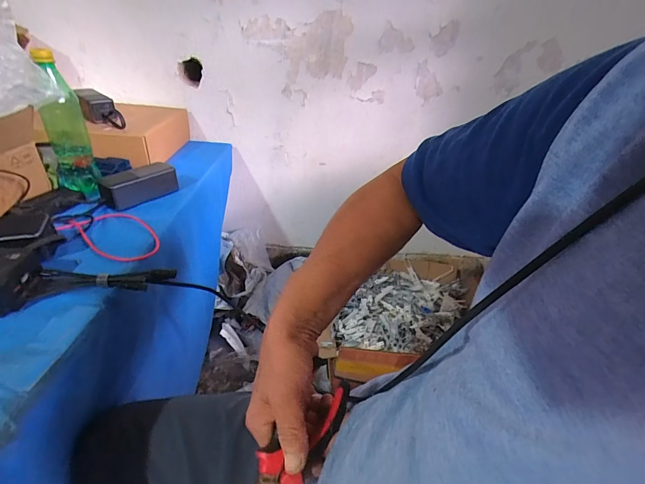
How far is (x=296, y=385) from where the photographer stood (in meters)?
0.30

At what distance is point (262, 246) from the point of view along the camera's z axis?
1.07m

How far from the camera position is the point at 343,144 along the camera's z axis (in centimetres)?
95.1

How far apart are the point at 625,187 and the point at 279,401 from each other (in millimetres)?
277

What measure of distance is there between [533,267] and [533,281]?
0.01 m

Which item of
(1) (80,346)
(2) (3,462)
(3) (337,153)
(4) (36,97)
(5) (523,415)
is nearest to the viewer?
(5) (523,415)

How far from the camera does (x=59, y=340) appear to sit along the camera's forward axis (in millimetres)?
375

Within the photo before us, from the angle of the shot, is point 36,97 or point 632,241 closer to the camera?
point 632,241

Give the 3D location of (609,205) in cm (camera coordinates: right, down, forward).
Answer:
(14.9, -1.9, 17.9)

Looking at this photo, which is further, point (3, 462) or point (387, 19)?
point (387, 19)

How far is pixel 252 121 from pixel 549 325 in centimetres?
89.9

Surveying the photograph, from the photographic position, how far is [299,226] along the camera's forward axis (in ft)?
3.67

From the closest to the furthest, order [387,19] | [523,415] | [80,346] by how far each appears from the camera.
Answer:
1. [523,415]
2. [80,346]
3. [387,19]

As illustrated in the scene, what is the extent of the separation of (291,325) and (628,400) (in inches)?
9.40

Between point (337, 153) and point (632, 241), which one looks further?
point (337, 153)

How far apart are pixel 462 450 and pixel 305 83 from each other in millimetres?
857

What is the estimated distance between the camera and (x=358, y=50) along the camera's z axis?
2.756ft

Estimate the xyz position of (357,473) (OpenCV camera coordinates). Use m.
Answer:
(0.026, 0.173, 0.258)

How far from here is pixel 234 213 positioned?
41.15 inches

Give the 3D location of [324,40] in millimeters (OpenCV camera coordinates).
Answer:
(3, -470, 804)

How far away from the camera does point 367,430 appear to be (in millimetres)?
283

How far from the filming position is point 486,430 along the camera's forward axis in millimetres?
203

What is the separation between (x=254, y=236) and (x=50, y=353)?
2.321ft
